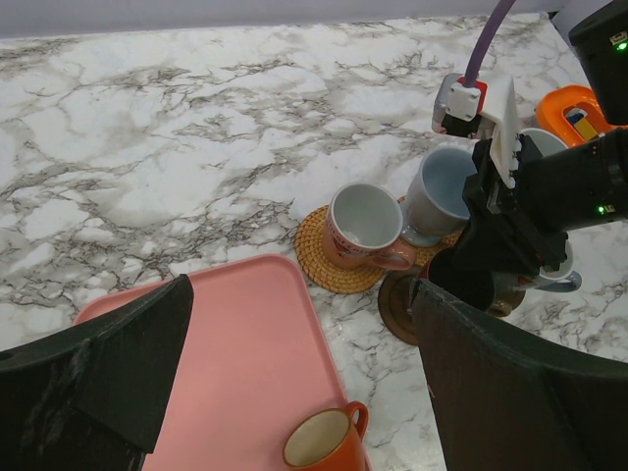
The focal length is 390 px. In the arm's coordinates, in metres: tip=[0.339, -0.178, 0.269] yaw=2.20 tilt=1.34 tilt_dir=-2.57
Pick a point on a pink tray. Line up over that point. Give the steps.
Pink tray: pixel (256, 372)
Going straight down, the gripper lands at: (258, 371)
Gap right in the image ≈ -0.001 m
Gap up in the image ≈ 0.000 m
Image right, in the arm's axes = (cos(yaw), sin(yaw)) = (cos(2.20), sin(2.20)) = (-0.589, 0.808)
Image up, in the arm's axes = (-sin(yaw), cos(yaw)) = (-0.808, -0.589)
Move = gap right * image right + gap up * image up = -0.001 * (-0.589, 0.808) + 0.000 * (-0.808, -0.589) = (0.001, -0.001) m
Target = tip + move = (0.339, -0.178) + (0.001, -0.001) = (0.340, -0.179) m
Length of the move = sqrt(0.001^2 + (-0.001)^2) = 0.001 m
Lined up before moving (within 0.02 m)? 0.001 < 0.02, so yes
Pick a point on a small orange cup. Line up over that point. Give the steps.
Small orange cup: pixel (326, 442)
Going straight down, the gripper lands at: (258, 371)
Gap right in the image ≈ 0.057 m
Gap up in the image ≈ -0.059 m
Image right, in the arm's axes = (cos(yaw), sin(yaw)) = (cos(2.20), sin(2.20)) = (-0.589, 0.808)
Image up, in the arm's axes = (-sin(yaw), cos(yaw)) = (-0.808, -0.589)
Move = gap right * image right + gap up * image up = 0.057 * (-0.589, 0.808) + (-0.059) * (-0.808, -0.589) = (0.014, 0.081) m
Target = tip + move = (0.339, -0.178) + (0.014, 0.081) = (0.353, -0.097) m
Length of the move = sqrt(0.014^2 + 0.081^2) = 0.082 m
Lined up before moving (within 0.02 m)? 0.082 >= 0.02, so no
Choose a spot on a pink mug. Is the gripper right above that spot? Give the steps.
Pink mug: pixel (365, 216)
Going straight down, the gripper lands at: (258, 371)
Gap right in the image ≈ 0.092 m
Gap up in the image ≈ 0.141 m
Image right, in the arm's axes = (cos(yaw), sin(yaw)) = (cos(2.20), sin(2.20)) = (-0.589, 0.808)
Image up, in the arm's axes = (-sin(yaw), cos(yaw)) = (-0.808, -0.589)
Move = gap right * image right + gap up * image up = 0.092 * (-0.589, 0.808) + 0.141 * (-0.808, -0.589) = (-0.168, -0.009) m
Target = tip + move = (0.339, -0.178) + (-0.168, -0.009) = (0.171, -0.187) m
Length of the move = sqrt((-0.168)^2 + (-0.009)^2) = 0.168 m
Lined up (within 0.02 m)? 0.168 >= 0.02, so no
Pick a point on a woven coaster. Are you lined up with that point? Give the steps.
Woven coaster: pixel (356, 280)
Going straight down, the gripper lands at: (258, 371)
Gap right in the image ≈ 0.101 m
Gap up in the image ≈ 0.097 m
Image right, in the arm's axes = (cos(yaw), sin(yaw)) = (cos(2.20), sin(2.20)) = (-0.589, 0.808)
Image up, in the arm's axes = (-sin(yaw), cos(yaw)) = (-0.808, -0.589)
Move = gap right * image right + gap up * image up = 0.101 * (-0.589, 0.808) + 0.097 * (-0.808, -0.589) = (-0.138, 0.024) m
Target = tip + move = (0.339, -0.178) + (-0.138, 0.024) = (0.201, -0.154) m
Length of the move = sqrt((-0.138)^2 + 0.024^2) = 0.140 m
Lined up (within 0.02 m)? 0.140 >= 0.02, so no
